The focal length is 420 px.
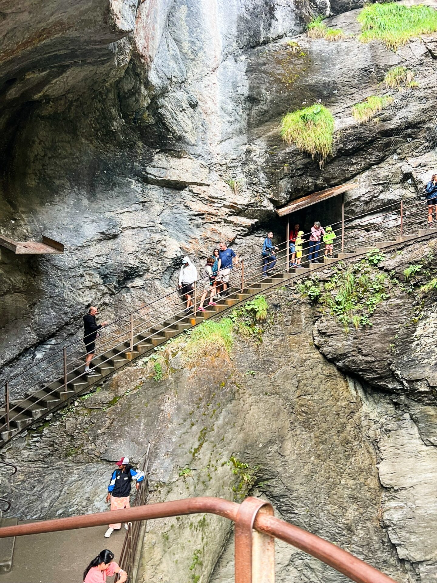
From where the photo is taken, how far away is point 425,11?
655 inches

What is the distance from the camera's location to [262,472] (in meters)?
9.48

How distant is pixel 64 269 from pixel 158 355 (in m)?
3.92

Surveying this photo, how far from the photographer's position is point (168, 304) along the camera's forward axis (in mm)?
13086

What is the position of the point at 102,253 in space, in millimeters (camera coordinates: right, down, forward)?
(-3512, -1165, 12758)

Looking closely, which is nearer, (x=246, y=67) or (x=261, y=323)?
(x=261, y=323)

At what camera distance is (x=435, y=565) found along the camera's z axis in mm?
8961

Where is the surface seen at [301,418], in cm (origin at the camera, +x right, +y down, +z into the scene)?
(197, 302, 1001)

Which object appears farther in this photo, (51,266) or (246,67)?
(246,67)

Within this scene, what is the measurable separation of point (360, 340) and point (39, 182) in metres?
9.89

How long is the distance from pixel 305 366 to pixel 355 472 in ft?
8.71

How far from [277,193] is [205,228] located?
9.77 ft

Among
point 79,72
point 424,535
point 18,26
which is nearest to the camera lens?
point 18,26

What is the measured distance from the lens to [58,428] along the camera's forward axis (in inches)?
371

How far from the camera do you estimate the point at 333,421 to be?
1005 centimetres

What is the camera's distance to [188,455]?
8.84 meters

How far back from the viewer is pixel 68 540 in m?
6.85

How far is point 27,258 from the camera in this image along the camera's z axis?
11.4 meters

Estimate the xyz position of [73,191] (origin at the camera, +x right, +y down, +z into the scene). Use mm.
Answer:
(-4386, -3011, 12703)

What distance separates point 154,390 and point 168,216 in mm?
6446

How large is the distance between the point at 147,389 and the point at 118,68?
8.57m

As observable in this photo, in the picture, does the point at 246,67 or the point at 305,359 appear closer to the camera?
the point at 305,359

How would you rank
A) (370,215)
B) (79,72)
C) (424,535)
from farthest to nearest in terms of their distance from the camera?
(370,215) → (79,72) → (424,535)
